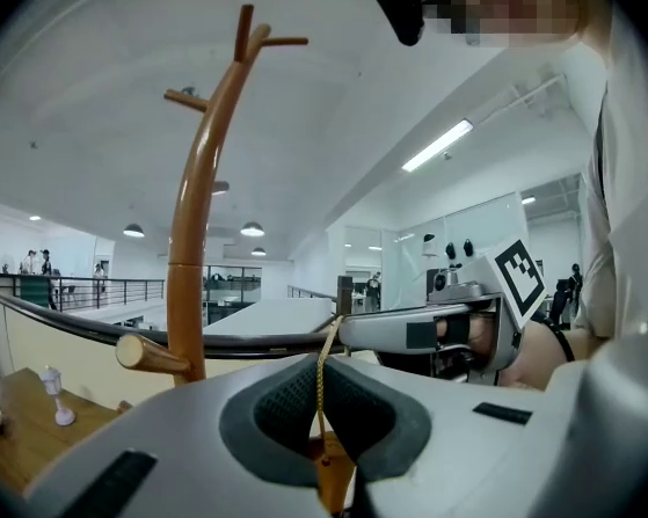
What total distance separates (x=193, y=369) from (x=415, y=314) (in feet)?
0.638

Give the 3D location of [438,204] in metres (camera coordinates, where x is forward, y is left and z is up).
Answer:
(2.768, -2.038, 0.983)

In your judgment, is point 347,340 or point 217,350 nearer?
point 347,340

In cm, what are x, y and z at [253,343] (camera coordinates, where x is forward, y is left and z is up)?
(48.8, 22.1, -26.5)

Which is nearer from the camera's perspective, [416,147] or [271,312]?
[416,147]

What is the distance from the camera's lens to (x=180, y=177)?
320.0 centimetres

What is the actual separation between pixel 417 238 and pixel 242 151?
384.7 cm

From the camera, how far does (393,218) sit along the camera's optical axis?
388.0 centimetres

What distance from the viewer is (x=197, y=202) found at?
135 millimetres

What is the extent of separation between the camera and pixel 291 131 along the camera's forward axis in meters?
2.553

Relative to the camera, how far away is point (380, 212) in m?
3.838

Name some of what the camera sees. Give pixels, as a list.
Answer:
- cord (320,373)

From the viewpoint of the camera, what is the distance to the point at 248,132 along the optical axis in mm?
2463

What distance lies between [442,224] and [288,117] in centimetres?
309.0

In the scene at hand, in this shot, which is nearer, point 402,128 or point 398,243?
point 402,128

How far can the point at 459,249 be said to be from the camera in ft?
8.083

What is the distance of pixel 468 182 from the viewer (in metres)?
2.158

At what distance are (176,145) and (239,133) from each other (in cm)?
126.0
